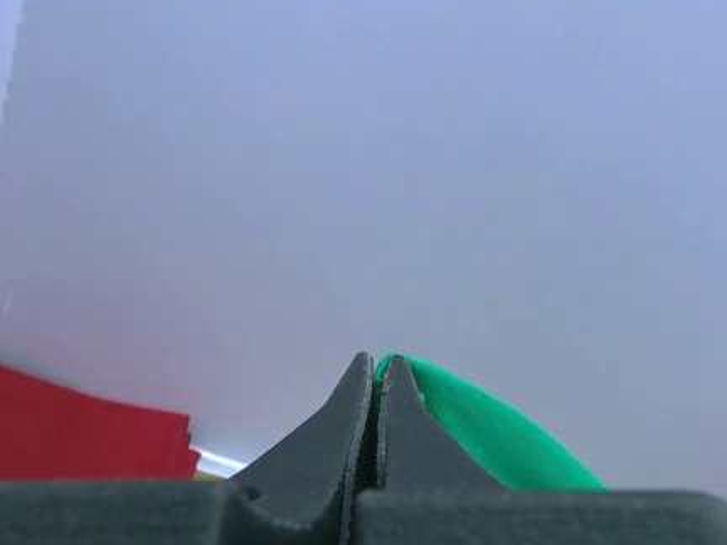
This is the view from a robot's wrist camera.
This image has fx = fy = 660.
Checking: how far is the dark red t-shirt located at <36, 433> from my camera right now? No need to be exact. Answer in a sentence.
I'd say 0.72 m.
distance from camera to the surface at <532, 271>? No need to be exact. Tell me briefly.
Depth: 0.70 m.
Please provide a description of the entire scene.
A dark grey gripper extends up from the bottom of the view, with a piece of green, fabric-like material at its fingertips. A red, folded, fabric-like item lies at the lower left. A plain, pale bluish-grey surface fills most of the background.
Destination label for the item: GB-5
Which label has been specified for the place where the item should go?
GB-5
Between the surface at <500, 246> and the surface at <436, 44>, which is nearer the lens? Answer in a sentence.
The surface at <436, 44> is closer.
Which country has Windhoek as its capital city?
Windhoek is the capital city of Namibia.
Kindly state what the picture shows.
The picture shows a dark grey gripper with green, fabric-like material at its tips, a red, fabric-like item at the lower left, and a plain pale background.
